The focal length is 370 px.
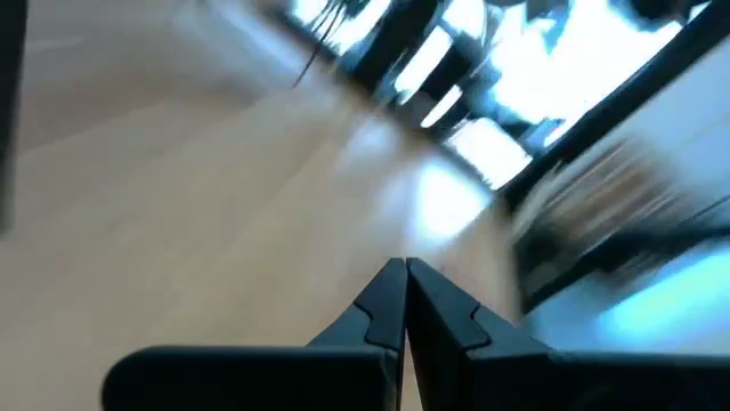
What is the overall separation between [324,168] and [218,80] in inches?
6.50

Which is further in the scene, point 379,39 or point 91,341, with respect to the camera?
point 379,39

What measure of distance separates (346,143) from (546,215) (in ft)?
1.587

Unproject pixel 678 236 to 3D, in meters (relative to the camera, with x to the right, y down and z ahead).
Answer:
(0.571, 0.051, 0.672)

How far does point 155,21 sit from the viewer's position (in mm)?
446

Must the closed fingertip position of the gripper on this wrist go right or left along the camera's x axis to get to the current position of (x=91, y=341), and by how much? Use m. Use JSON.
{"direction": "left", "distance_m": 0.163}

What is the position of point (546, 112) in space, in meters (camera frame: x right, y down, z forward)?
(0.332, -0.180, 0.682)

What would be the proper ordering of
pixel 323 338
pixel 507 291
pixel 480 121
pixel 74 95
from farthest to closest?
pixel 480 121
pixel 507 291
pixel 74 95
pixel 323 338

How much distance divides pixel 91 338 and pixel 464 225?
474mm

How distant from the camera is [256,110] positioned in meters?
0.446

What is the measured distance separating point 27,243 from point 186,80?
0.249 m

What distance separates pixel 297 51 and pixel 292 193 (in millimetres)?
364

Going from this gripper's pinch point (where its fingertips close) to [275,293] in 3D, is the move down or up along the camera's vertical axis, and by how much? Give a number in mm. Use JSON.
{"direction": "down", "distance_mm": 48}

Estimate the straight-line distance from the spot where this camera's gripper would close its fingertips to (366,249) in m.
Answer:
0.285

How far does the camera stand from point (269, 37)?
0.611 metres

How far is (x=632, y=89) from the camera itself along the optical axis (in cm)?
57.1

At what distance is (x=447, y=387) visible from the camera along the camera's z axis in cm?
6.5

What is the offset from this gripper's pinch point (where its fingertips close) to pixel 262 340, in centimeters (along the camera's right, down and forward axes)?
(-8.5, 7.4, 15.1)

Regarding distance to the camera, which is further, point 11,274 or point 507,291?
point 507,291

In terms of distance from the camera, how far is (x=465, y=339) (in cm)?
6.1

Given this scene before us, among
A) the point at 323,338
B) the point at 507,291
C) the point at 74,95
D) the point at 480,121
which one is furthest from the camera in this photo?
the point at 480,121

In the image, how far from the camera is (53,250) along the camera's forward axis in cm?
22.1

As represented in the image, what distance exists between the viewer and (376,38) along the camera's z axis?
63.6 cm

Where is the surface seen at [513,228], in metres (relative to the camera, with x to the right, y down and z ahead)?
(0.253, 0.034, 0.642)

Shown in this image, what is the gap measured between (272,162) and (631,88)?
56.0 centimetres

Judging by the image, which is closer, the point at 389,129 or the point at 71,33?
the point at 71,33

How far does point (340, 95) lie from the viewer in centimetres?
61.7
